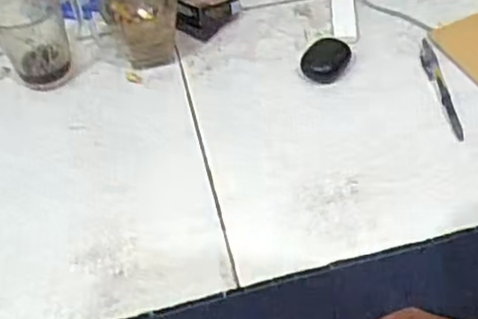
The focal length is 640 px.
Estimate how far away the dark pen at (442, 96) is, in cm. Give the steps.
Edge pixels: (422, 39), (458, 141)
True size across the view ≈ 11.1 cm
Size in pixels = √((458 - 422)² + (141 - 39)²) = 108 px
Distance from the camera = focal length · true size / size in pixels = 640 · 11.1 / 108 = 65.8 cm
